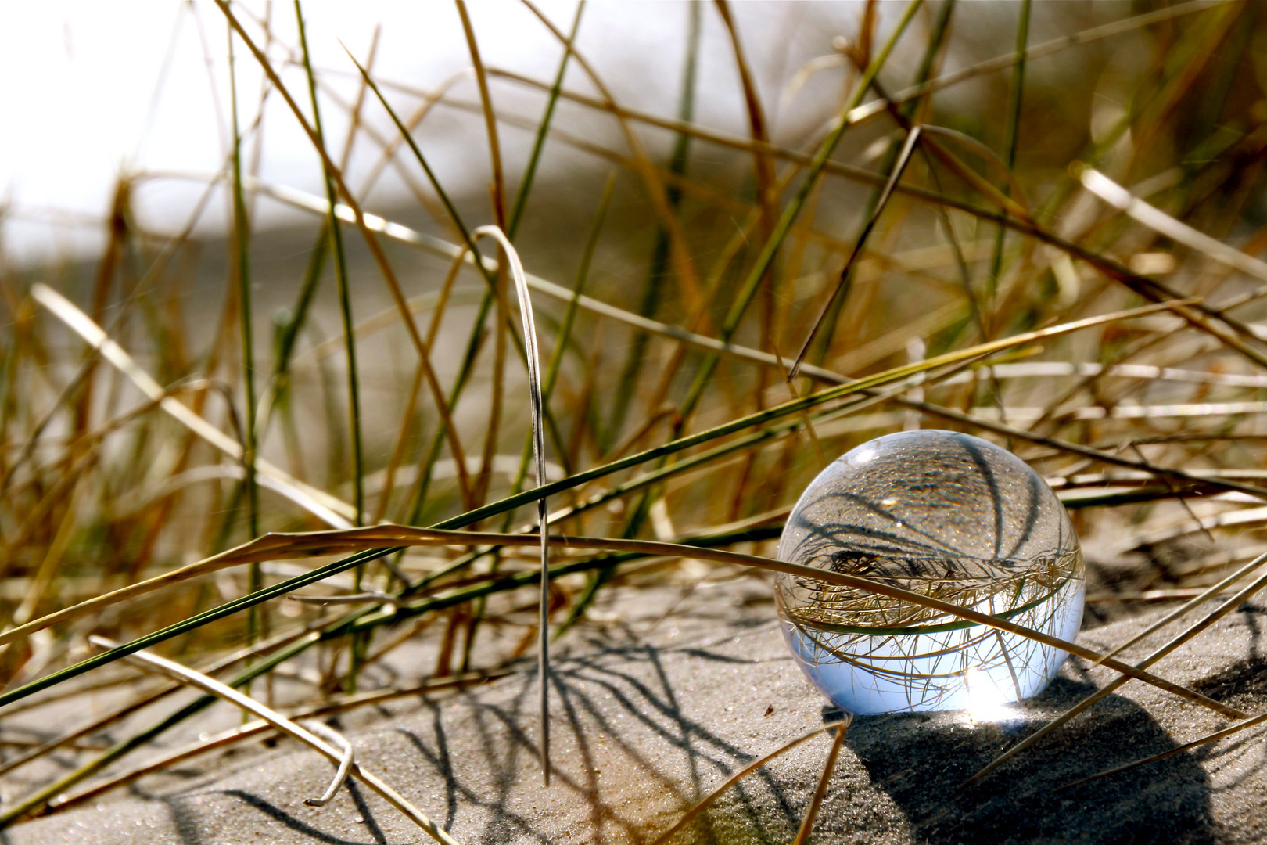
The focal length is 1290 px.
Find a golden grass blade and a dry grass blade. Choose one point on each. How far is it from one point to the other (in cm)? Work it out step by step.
Golden grass blade: pixel (662, 548), depth ~ 32.3 cm
Dry grass blade: pixel (540, 469), depth ~ 31.9 cm
Gap across the image ~ 3.6 cm
Depth gap = 32.3 - 31.9 = 0.4 cm
Distance = sqrt(gap across the image**2 + depth gap**2) = sqrt(3.6**2 + 0.4**2) = 3.6 cm
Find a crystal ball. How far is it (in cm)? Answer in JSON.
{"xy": [934, 554], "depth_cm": 34.0}
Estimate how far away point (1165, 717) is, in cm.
33.9
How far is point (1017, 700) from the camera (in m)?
0.356
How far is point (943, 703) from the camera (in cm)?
34.8
